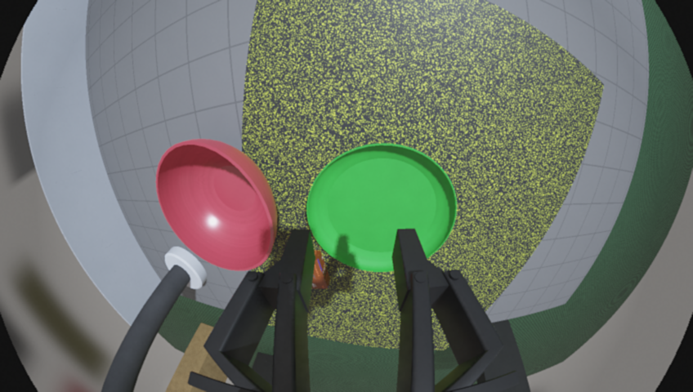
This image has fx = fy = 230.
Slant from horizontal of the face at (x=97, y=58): 0°
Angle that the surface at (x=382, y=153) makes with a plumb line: 67°
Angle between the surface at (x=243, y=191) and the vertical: 90°
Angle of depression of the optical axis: 61°
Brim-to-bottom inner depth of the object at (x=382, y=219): 0.015 m
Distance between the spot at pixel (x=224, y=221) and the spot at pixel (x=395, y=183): 0.208 m
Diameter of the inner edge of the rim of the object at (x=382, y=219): 0.147 m
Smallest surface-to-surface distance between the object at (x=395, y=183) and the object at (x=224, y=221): 0.030 m
